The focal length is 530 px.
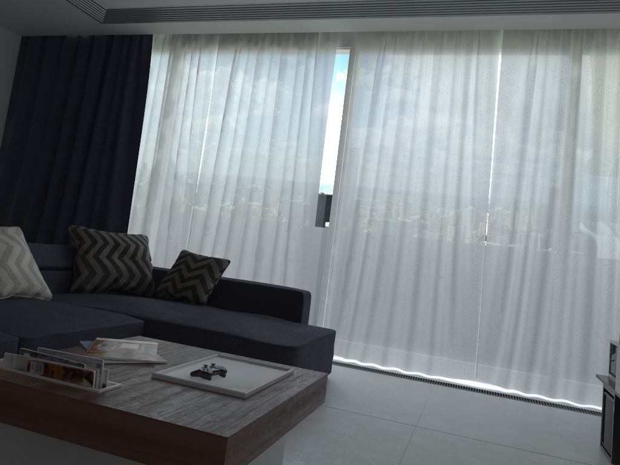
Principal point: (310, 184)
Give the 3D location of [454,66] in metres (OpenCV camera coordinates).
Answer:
(1.09, -0.89, 4.05)

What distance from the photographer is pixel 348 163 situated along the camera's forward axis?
4.19m

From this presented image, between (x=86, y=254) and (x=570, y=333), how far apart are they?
3.27 m

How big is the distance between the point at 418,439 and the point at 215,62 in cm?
355

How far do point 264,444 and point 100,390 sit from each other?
0.44 metres

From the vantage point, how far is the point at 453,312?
3.76 meters

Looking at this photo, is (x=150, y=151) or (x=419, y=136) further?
(x=150, y=151)

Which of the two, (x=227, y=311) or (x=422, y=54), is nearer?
(x=227, y=311)

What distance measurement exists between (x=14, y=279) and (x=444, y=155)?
2902 mm

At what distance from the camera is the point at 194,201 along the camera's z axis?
182 inches

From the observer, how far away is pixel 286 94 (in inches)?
179

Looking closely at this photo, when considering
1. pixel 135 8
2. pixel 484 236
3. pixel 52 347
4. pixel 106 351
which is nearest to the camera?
pixel 106 351

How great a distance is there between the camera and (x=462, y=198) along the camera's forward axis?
3.89 metres

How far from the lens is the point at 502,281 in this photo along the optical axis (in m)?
3.70

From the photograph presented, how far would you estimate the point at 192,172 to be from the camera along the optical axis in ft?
15.4

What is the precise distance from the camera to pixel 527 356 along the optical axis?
3.60 m

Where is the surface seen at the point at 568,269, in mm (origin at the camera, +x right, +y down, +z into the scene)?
(1745, 573, 3606)

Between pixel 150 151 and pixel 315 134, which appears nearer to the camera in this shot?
pixel 315 134

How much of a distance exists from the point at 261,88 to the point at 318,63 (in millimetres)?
543

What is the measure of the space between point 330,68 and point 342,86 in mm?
183

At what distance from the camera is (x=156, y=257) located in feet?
15.2

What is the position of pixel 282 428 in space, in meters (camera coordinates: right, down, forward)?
(-0.08, 0.68, 1.49)

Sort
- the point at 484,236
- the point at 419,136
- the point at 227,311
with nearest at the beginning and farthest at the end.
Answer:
the point at 227,311 → the point at 484,236 → the point at 419,136
